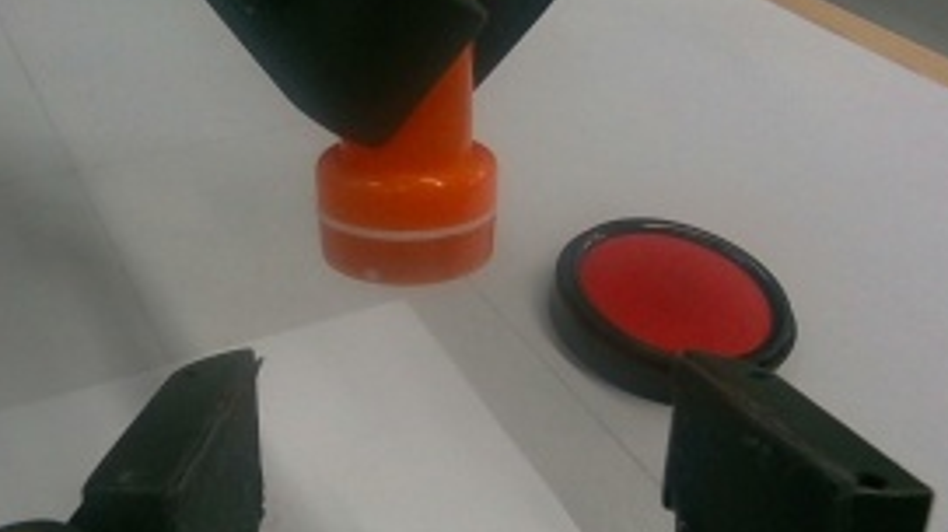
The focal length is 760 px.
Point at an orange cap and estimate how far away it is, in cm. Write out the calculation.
Location: (407, 194)
Opposite edges: (320, 166), (494, 166)
Size in the image = 494 - 320 = 174 px
Real size ~ 2.5 cm
Depth = focal length * real size / size in the image = 760 * 2.5 / 174 = 10.9 cm
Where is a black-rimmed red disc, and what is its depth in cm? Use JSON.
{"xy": [662, 292], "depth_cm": 21.9}
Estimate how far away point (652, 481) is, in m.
0.186
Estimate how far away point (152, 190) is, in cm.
25.0
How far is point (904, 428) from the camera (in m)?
0.206
